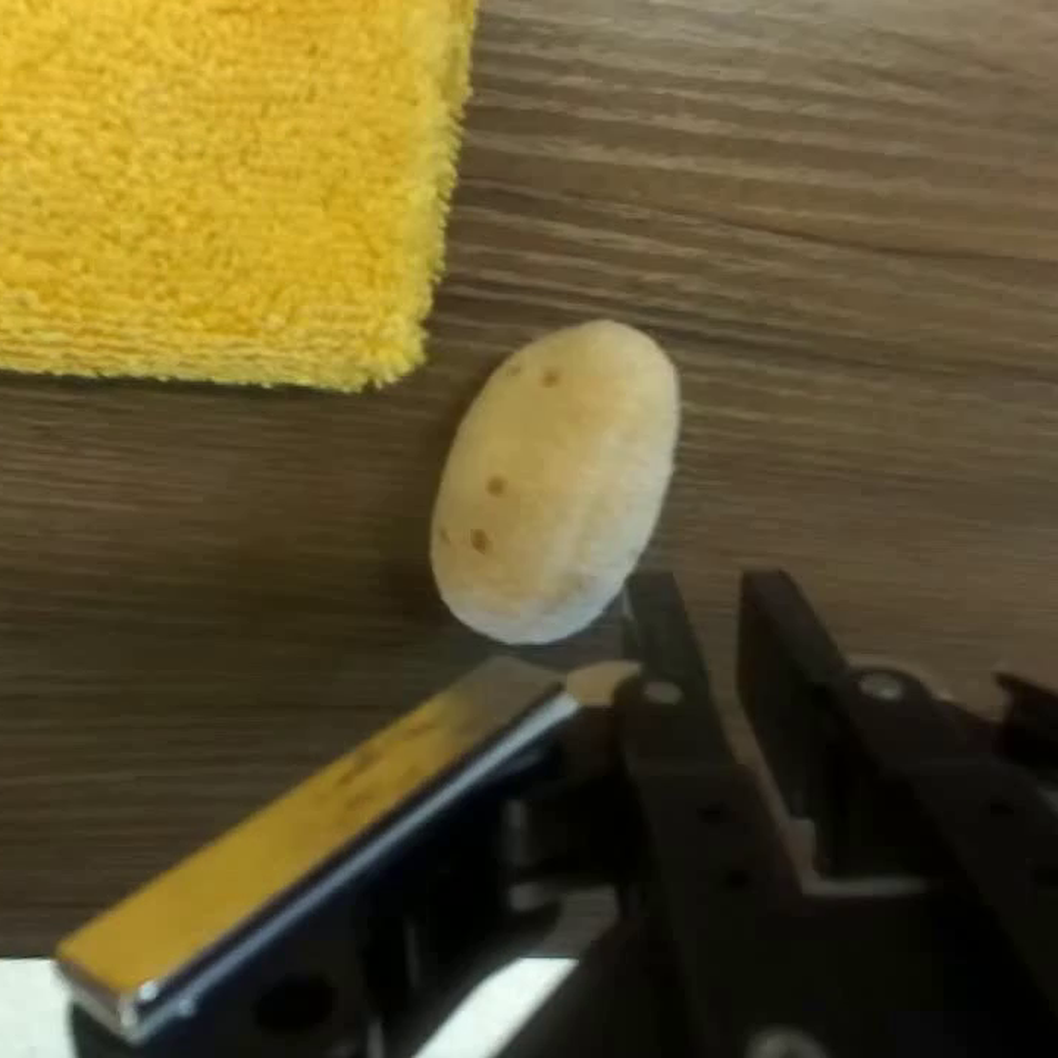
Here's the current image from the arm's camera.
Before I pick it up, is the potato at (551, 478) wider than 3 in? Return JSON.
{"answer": false}

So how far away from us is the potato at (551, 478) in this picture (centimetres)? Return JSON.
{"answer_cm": 18.7}

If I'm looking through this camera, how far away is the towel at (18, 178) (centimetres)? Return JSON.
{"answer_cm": 17.2}

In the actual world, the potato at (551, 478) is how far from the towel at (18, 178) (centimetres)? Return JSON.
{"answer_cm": 9.8}

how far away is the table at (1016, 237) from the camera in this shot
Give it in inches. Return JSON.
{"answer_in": 8.7}

